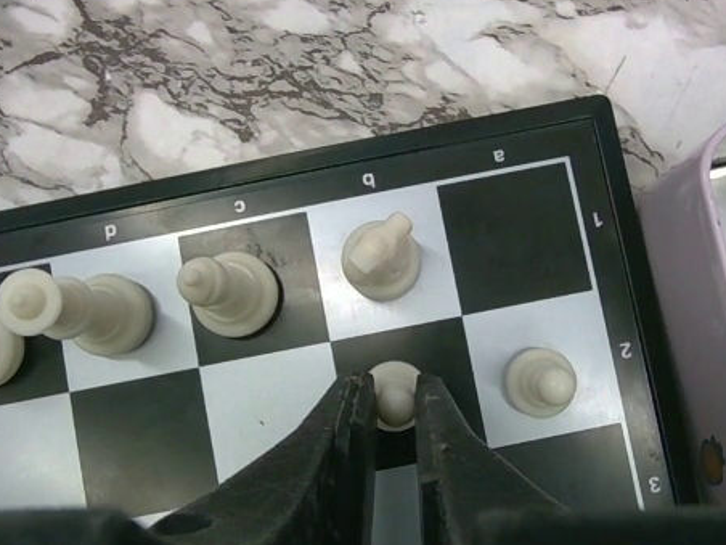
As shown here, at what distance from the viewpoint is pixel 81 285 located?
0.473ft

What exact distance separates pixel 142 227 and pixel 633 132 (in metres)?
0.13

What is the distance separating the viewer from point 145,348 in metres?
0.17

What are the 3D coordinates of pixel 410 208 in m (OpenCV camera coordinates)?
(0.012, -0.015, 0.167)

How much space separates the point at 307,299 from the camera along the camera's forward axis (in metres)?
0.17

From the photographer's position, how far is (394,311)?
16.5 cm

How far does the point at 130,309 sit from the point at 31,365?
0.101ft

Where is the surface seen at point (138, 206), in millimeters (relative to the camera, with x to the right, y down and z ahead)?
(-54, -16, 174)

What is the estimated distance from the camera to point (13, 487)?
168 mm

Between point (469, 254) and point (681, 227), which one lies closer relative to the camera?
point (681, 227)

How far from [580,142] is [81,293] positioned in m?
0.12

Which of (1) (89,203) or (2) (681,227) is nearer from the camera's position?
(2) (681,227)

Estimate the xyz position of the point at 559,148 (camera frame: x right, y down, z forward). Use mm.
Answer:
(48, -30, 166)

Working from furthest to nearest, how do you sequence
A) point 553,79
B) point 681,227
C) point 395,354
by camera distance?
point 553,79, point 395,354, point 681,227

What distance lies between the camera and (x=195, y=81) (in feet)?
0.64

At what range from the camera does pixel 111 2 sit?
20.0 cm

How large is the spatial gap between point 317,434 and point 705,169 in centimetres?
8.8

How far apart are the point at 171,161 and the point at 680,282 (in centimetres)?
13.2

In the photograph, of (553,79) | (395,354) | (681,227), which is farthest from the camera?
(553,79)

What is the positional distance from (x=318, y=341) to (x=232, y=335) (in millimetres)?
20

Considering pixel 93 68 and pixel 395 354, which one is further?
pixel 93 68

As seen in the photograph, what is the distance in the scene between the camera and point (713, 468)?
15.1cm

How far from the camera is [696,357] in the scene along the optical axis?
148mm
